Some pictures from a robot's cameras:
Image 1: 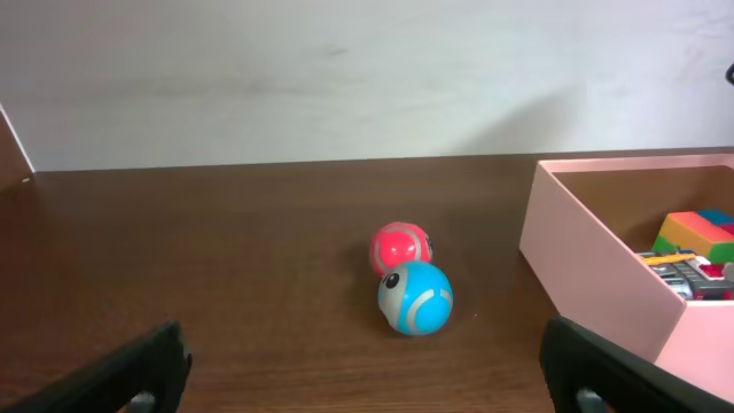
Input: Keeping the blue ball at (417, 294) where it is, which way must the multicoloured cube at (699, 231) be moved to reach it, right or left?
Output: Left.
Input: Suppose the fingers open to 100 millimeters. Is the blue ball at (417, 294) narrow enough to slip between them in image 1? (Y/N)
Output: Y.
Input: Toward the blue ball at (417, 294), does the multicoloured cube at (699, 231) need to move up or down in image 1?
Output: Down.
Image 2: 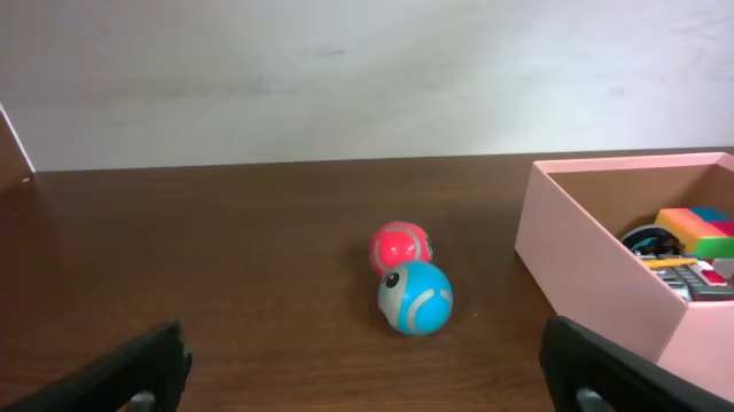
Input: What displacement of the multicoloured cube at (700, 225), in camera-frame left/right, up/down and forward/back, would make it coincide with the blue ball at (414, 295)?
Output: 274 millimeters to the left, then 49 millimeters down, then 67 millimeters back.
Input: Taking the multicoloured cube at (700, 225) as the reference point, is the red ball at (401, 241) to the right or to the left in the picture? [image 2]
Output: Left.
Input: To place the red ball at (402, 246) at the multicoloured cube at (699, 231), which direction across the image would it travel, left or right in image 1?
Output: Right.
